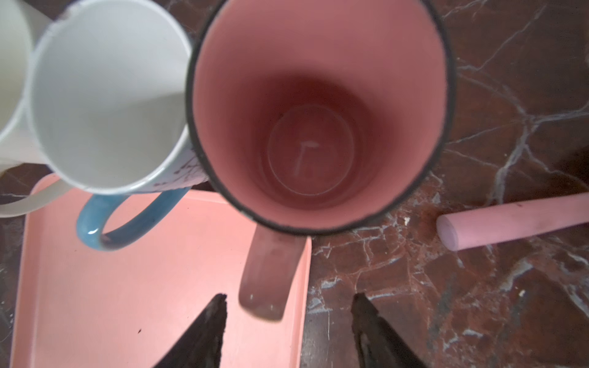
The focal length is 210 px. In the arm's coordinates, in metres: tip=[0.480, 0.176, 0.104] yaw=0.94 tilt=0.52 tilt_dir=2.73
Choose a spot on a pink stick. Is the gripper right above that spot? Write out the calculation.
Pink stick: at (510, 220)
Where the gripper would land: (284, 304)
Error right in the image ≈ 0.151 m
Error up in the image ≈ 0.029 m
Image right, in the arm's axes = (cos(yaw), sin(yaw)) = (cos(0.94), sin(0.94)) = (0.590, 0.808)
Image up, in the arm's axes = (-sin(yaw), cos(yaw)) = (-0.808, 0.590)
Move = error right * image right + error up * image up = 0.151 * (0.590, 0.808) + 0.029 * (-0.808, 0.590) = (0.066, 0.139) m
Goal = tip + move = (0.480, 0.176) + (0.066, 0.139) = (0.546, 0.315) m
Length of the move = sqrt(0.066^2 + 0.139^2) = 0.154 m
Lined up (within 0.02 m)? 0.154 >= 0.02, so no
